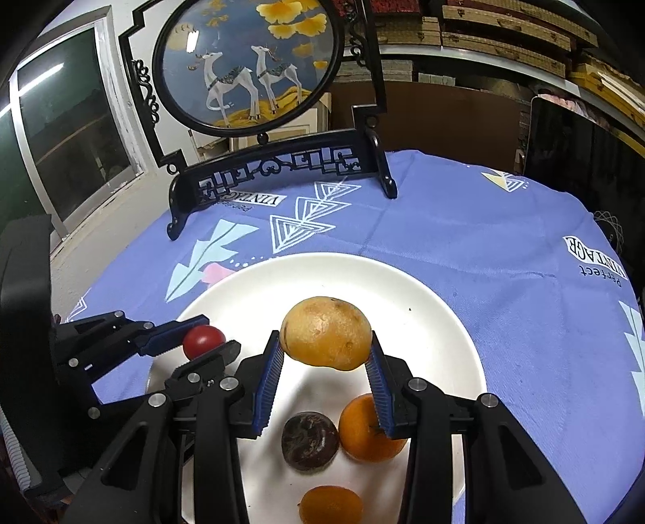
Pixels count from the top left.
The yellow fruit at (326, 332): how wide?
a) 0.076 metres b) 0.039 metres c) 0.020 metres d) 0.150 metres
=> b)
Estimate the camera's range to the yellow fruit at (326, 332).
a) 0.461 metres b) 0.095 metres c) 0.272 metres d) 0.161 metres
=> b)
